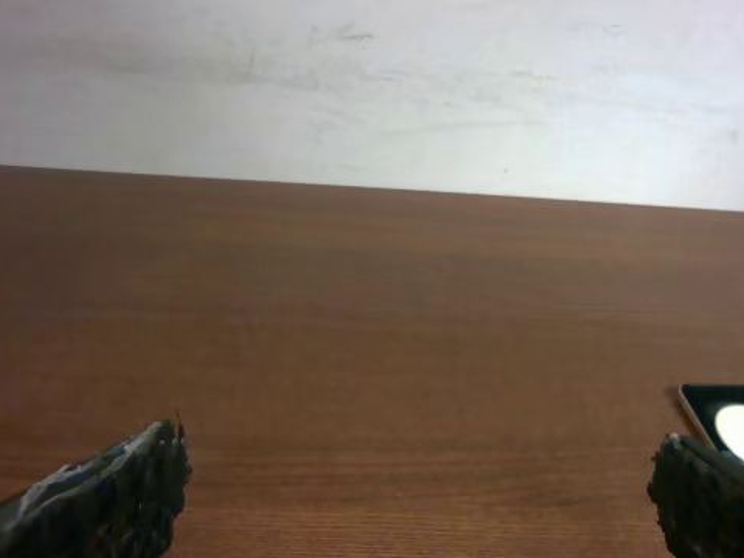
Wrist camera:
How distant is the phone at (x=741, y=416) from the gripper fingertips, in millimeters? 322 millimeters
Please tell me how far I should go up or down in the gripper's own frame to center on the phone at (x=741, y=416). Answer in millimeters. down by 157 millimeters
